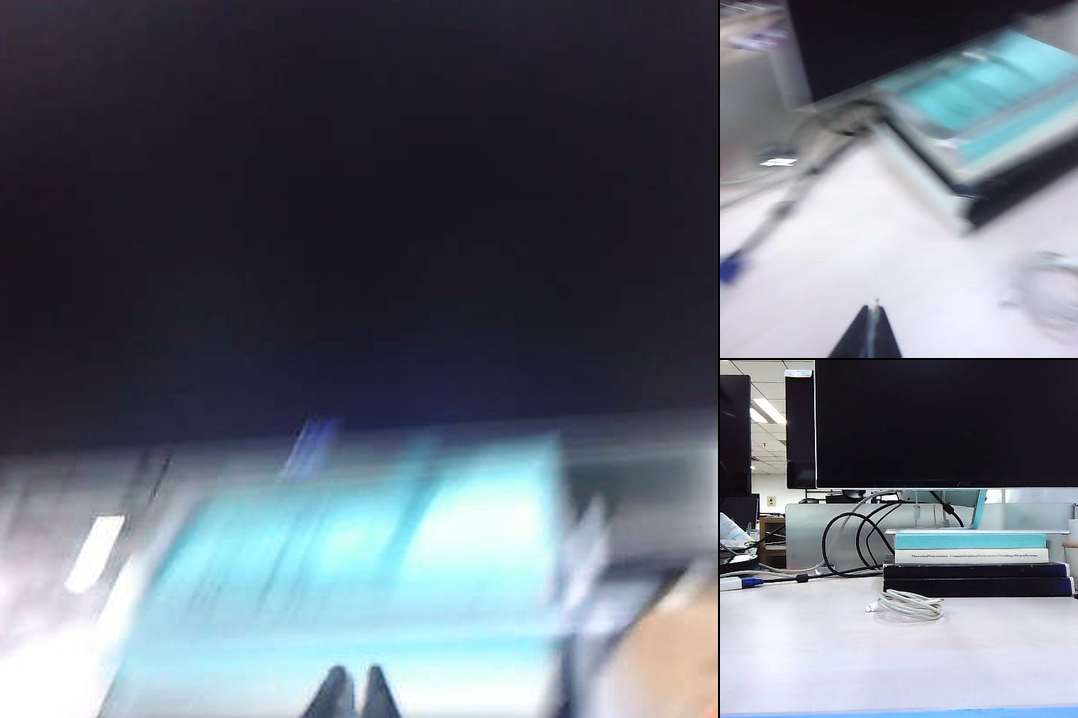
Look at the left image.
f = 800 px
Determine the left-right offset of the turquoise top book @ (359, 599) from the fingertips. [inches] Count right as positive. -1.6
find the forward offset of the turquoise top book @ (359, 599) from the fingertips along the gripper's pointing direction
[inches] 9.8
